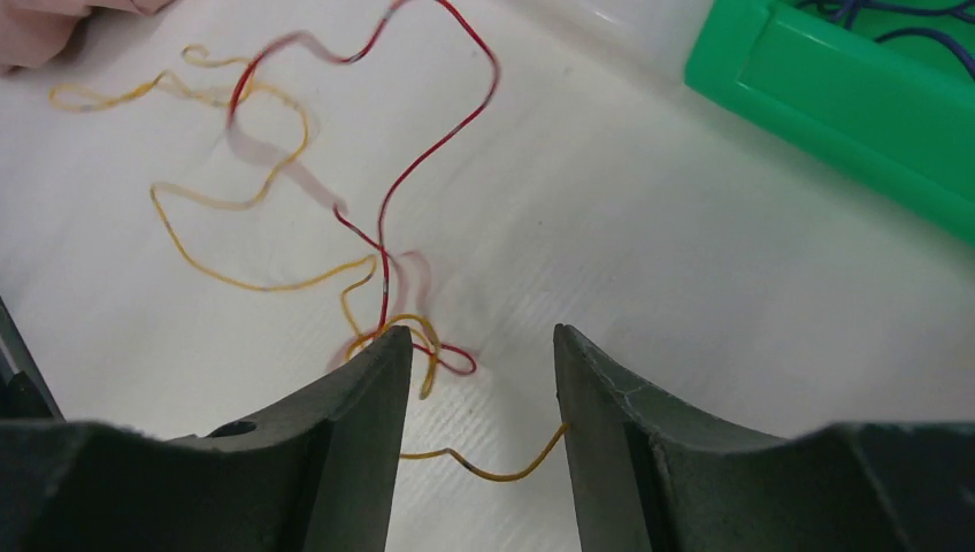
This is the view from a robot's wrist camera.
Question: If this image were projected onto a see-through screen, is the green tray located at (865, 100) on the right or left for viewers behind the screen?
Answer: Left

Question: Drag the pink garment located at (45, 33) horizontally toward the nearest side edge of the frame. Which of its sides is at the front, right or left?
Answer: Left

